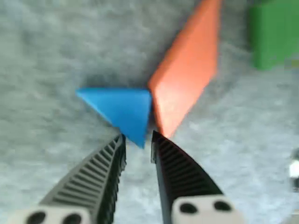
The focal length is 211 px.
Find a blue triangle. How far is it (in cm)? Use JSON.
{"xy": [122, 108], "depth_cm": 10.8}
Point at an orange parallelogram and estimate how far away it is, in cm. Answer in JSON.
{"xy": [187, 80], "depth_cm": 11.6}
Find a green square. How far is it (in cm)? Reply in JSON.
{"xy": [273, 35], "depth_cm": 11.8}
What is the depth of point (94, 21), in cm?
9.6
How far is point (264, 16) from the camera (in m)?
0.112
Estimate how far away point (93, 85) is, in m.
0.109
